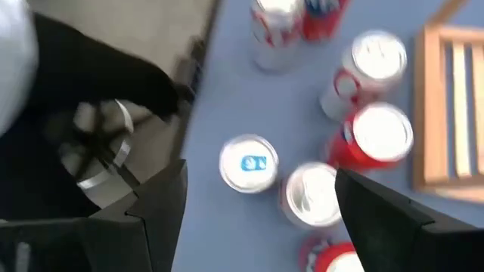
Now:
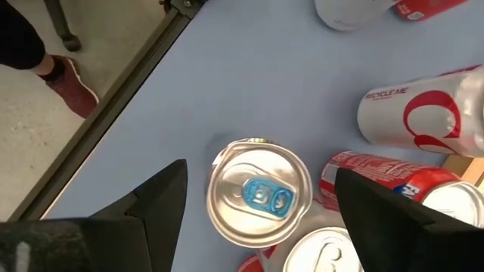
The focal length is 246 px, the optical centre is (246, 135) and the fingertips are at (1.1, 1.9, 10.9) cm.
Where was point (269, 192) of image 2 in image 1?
[254, 161]
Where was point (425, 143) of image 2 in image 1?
[357, 101]
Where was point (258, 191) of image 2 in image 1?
[250, 162]
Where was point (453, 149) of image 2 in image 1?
[368, 95]
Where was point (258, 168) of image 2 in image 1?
[245, 152]
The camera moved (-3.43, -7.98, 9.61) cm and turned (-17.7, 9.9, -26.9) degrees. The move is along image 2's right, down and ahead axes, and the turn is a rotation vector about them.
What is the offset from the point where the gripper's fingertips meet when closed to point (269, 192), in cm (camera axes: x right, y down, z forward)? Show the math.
In image 1: (254, 161)
Lens distortion: small
Without the rotation = (254, 161) rotated by (17.7, -9.9, 26.9) degrees = (217, 77)
Shift in y = 77 - 192 = -115 px
Pixels from centre = 77 - 135 = -58 px
Depth = (focal length * move down - pixels from centre * move ahead) / shift = (246 * (-7.98) - (-58) * 9.61) / (-115) = (-1963.08 - (-557.38)) / (-115) = -1405.7 / (-115) = 12.2 cm
Right of the camera = (x - centre x) * depth / focal length = (269 - 246) * 12.2 / 246 = 1.1 cm
Down from the camera = (y - centre y) * depth / focal length = (192 - 135) * 12.2 / 246 = 2.8 cm
From the fingertips = (right, down, depth) - fingertips = (1.1, 2.8, 12.2) - (1.1, 1.9, 10.9) = (0.0, 0.9, 1.3) cm
Between the fingers? maybe
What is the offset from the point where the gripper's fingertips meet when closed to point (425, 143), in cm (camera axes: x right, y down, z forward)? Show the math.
In image 1: (357, 101)
Lens distortion: small
Without the rotation = (357, 101) rotated by (17.7, -9.9, 26.9) degrees = (336, 72)
Shift in x = 336 - 425 = -89 px
Pixels from centre = 336 - 246 = 90 px
Depth = (focal length * move right - pixels from centre * move ahead) / shift = (246 * (-3.43) - 90 * 9.61) / (-89) = (-843.78 - 864.9) / (-89) = -1708.68 / (-89) = 19.2 cm
Right of the camera = (x - centre x) * depth / focal length = (425 - 246) * 19.2 / 246 = 14.0 cm
Down from the camera = (y - centre y) * depth / focal length = (143 - 135) * 19.2 / 246 = 0.6 cm
From the fingertips = (right, down, depth) - fingertips = (14.0, 0.6, 19.2) - (1.1, 1.9, 10.9) = (12.9, -1.3, 8.3) cm
Between the fingers? no
